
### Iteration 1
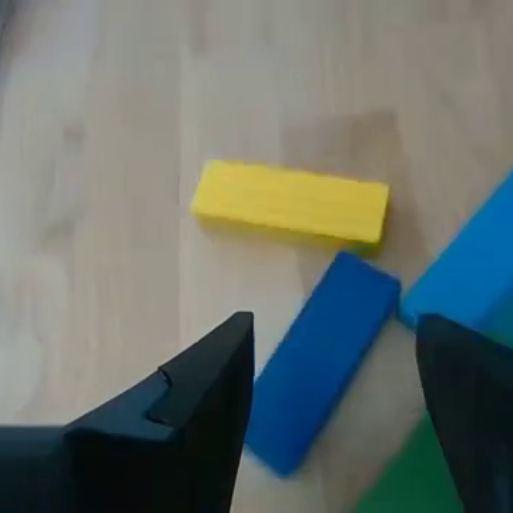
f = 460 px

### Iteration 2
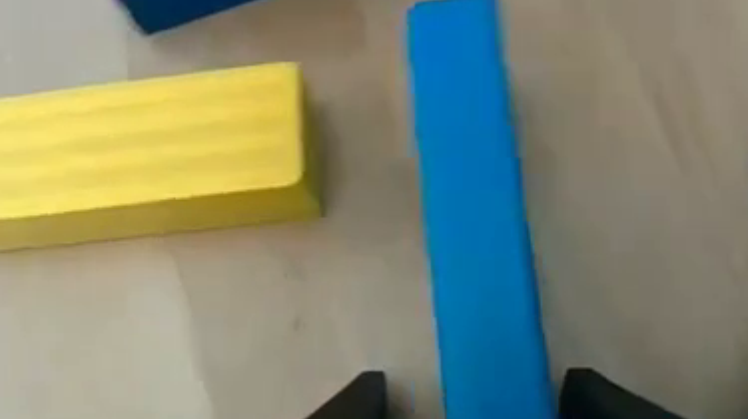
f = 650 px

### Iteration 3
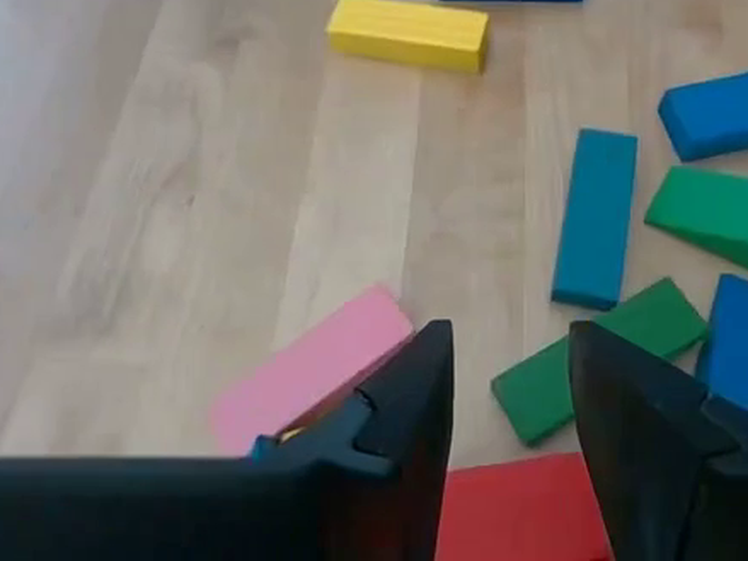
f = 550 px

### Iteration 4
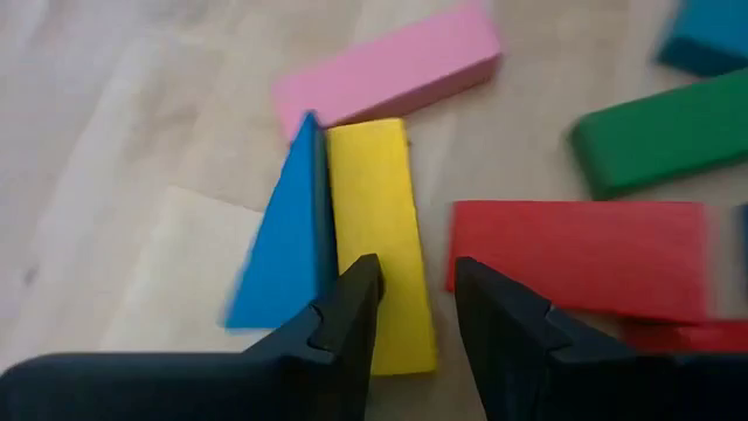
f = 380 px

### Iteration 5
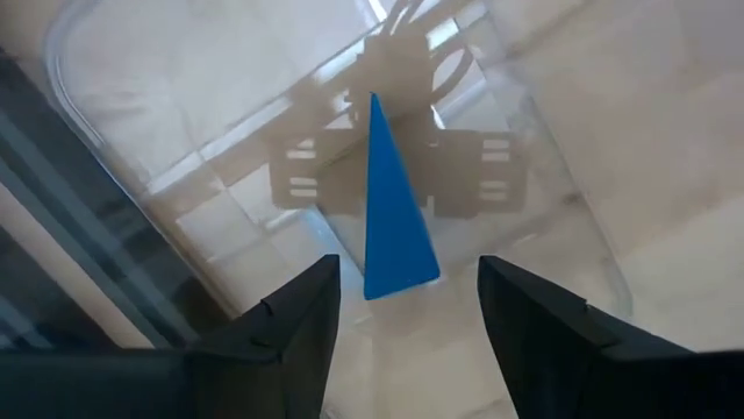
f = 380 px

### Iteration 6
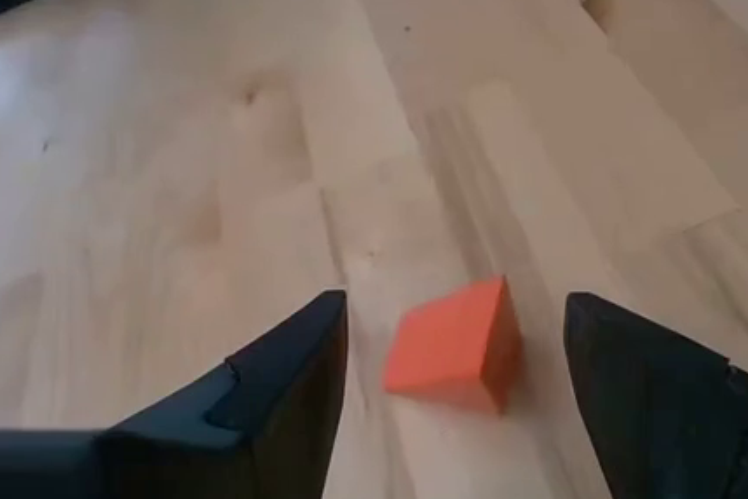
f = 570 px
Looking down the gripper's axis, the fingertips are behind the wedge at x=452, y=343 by 4 cm.
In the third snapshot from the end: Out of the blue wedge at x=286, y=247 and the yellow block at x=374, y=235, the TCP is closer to the yellow block.
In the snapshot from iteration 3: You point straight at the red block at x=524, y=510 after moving 1 cm to the right and 7 cm down.
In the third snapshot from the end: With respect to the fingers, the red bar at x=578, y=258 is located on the right.
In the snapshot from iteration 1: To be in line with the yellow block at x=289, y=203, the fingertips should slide 1 cm to the left.
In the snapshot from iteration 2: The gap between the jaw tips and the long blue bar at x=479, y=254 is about 3 cm.
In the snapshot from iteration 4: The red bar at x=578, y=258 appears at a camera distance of 10 cm.
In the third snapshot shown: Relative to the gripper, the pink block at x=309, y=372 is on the left.
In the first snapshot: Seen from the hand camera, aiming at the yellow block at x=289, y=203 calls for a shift up.
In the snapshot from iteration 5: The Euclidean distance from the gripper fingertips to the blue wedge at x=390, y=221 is 2 cm.
